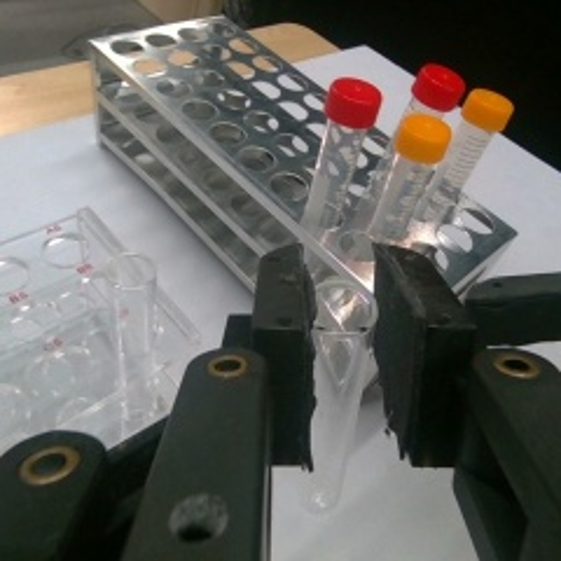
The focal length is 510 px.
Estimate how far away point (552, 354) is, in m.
0.310
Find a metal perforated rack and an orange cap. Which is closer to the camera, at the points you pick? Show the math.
Metal perforated rack: at (209, 120), depth ≈ 26.3 cm
Orange cap: at (424, 139), depth ≈ 19.4 cm
Depths: 19.4 < 26.3
Closer to the camera: orange cap
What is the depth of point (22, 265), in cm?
18.4
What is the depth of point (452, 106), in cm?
21.9
